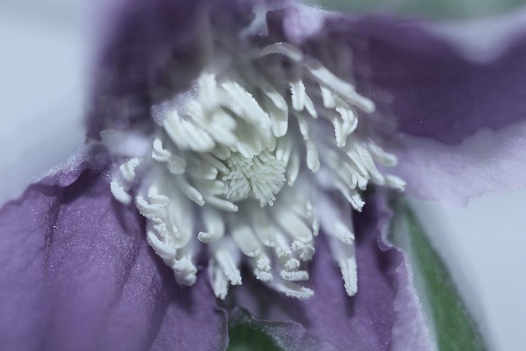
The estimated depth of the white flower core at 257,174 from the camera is 10 cm.
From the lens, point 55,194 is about 9 cm away.
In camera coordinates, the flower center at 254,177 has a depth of 10 cm.
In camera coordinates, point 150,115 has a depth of 10 cm.
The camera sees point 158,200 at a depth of 10 cm.
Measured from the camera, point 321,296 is 11 cm away.
